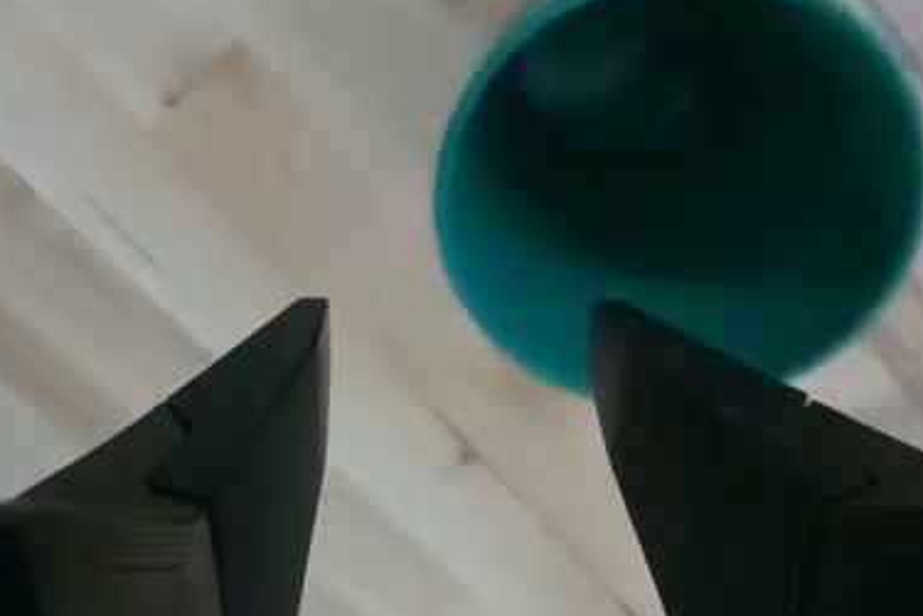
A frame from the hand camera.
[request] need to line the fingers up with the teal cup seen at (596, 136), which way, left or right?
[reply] Right for the teal cup seen at (596, 136).
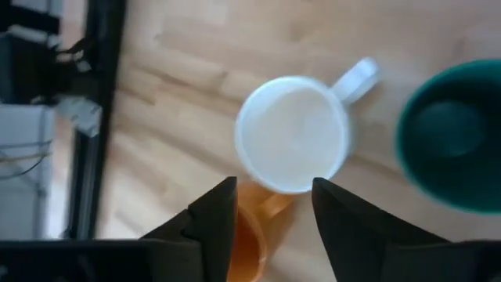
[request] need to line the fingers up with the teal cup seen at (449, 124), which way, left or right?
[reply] Right for the teal cup seen at (449, 124).
